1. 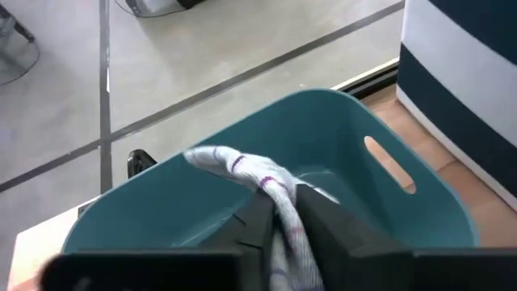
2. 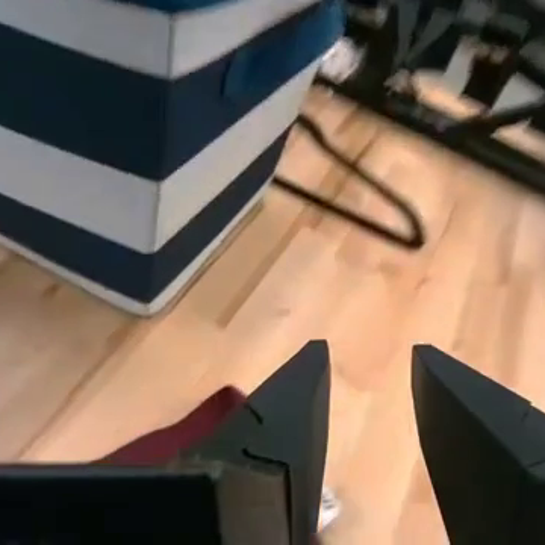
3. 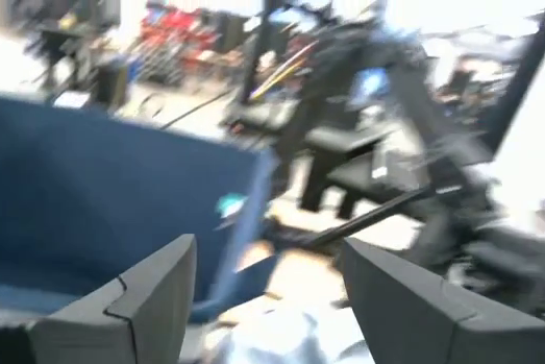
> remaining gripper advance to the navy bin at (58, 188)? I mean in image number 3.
30.8cm.
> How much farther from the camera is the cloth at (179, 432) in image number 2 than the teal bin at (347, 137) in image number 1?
5.7cm.
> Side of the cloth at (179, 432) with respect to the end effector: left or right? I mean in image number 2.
Left.
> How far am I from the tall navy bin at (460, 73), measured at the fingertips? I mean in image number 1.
22.4cm.
